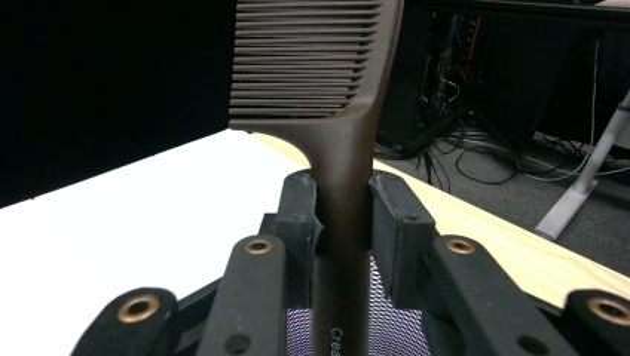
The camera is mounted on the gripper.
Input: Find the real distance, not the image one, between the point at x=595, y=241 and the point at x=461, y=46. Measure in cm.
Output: ~102.8 cm
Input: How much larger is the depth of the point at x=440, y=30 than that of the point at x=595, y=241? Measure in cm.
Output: ~38.9 cm
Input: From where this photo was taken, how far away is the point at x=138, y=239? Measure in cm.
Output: ~28.6 cm
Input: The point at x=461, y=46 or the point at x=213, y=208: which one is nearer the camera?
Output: the point at x=213, y=208
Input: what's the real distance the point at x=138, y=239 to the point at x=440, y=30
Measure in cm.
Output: ~162.0 cm
